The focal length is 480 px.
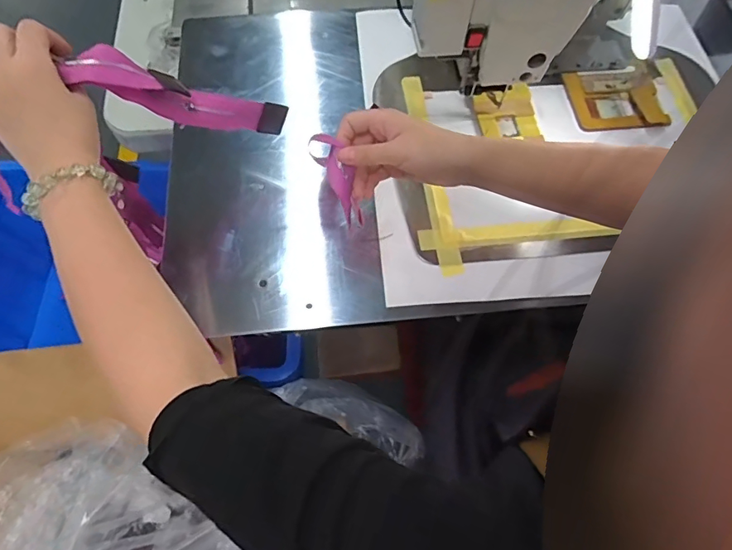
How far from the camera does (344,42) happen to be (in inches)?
25.23

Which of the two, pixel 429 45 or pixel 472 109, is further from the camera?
pixel 472 109

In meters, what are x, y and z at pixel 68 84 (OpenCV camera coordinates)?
(-0.229, -0.147, 0.369)

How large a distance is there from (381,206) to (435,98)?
0.178m

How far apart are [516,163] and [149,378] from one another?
337 millimetres

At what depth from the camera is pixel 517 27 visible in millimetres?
445

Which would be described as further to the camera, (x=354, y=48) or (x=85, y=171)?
(x=354, y=48)

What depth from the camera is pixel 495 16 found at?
16.97 inches

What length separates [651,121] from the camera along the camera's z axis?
602 mm

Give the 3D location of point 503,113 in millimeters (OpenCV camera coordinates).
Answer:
(169, -200, 592)

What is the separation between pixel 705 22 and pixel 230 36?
0.690 meters

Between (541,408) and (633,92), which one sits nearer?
(541,408)

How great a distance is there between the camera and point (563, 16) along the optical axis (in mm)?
435

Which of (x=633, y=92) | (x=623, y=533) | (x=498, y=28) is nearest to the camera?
(x=623, y=533)

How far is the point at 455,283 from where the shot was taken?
0.498m

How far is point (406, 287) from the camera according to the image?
49.6 cm

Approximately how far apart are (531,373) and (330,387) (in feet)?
0.816

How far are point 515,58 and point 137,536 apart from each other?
62.5 cm

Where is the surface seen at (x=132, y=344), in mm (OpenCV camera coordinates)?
(-145, 44, 298)

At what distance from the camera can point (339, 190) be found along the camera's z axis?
17.62 inches

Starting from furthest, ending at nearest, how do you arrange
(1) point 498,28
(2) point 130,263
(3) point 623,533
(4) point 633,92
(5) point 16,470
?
(4) point 633,92, (5) point 16,470, (1) point 498,28, (2) point 130,263, (3) point 623,533

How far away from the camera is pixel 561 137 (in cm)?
59.1

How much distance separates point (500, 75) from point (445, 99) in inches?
4.26
